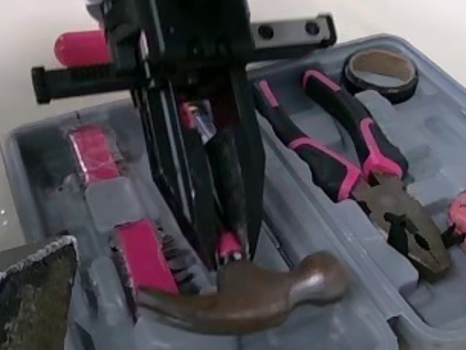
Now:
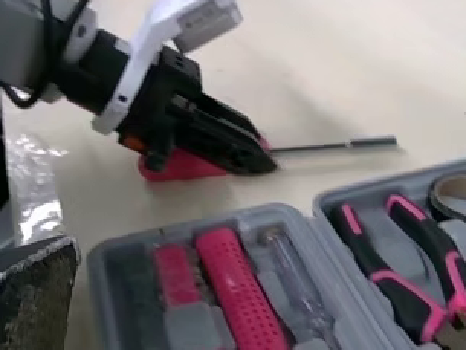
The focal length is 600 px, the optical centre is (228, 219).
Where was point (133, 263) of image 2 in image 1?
[50, 149]
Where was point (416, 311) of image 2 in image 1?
[333, 172]
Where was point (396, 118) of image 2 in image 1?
[311, 0]
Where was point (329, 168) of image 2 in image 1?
hidden
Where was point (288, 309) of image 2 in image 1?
hidden
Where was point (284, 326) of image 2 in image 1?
hidden
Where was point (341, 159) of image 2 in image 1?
hidden
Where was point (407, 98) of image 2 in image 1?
out of view
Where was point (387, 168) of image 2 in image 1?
hidden
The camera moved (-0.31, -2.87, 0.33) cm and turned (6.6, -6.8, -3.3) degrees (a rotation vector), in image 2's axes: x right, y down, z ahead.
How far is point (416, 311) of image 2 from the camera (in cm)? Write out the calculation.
Match in image 1: (333, 172)
Lens distortion: small
Corrected for the turn = (333, 172) rotated by (-6.6, 6.8, 3.3) degrees = (409, 249)
Disparity in y = 249 - 311 = -62 px
Pixels from centre = 249 - 219 = 30 px
Depth = (focal length * move down - pixels from centre * move ahead) / disparity = (600 * (-2.87) - 30 * 0.33) / (-62) = (-1722 - 9.9) / (-62) = -1731.9 / (-62) = 27.9 cm
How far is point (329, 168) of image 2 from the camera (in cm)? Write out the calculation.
Match in image 1: hidden, so can't triangulate
Depth by eye ~ 39.3 cm
